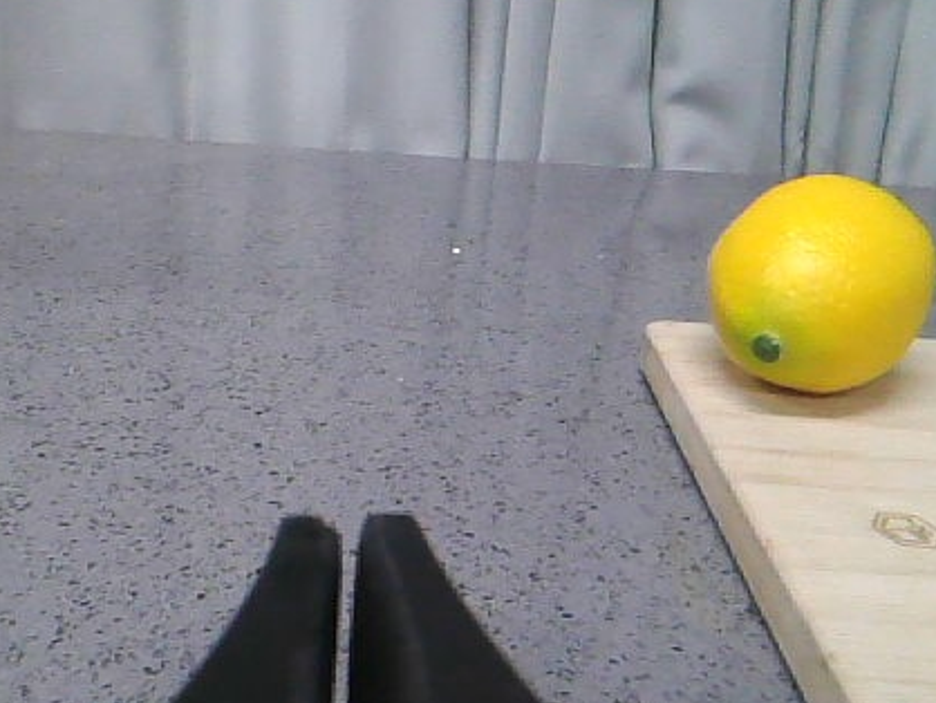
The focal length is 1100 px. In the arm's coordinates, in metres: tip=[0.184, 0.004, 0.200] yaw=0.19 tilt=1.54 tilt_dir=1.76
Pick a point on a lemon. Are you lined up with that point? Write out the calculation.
Lemon: at (825, 269)
Where the gripper would land if it went straight down: below the image
Gap right in the image ≈ 0.149 m
Gap up in the image ≈ 0.216 m
Image right, in the arm's axes = (cos(yaw), sin(yaw)) = (cos(0.19), sin(0.19)) = (0.982, 0.189)
Image up, in the arm's axes = (-sin(yaw), cos(yaw)) = (-0.189, 0.982)
Move = gap right × image right + gap up × image up = 0.149 × (0.982, 0.189) + 0.216 × (-0.189, 0.982) = (0.105, 0.240) m
New position = tip + move = (0.184, 0.004) + (0.105, 0.240) = (0.289, 0.244) m
Distance to move = √(0.105² + 0.240²) = 0.262 m
Lined up (within 0.02 m)? 0.262 ≥ 0.02, so no
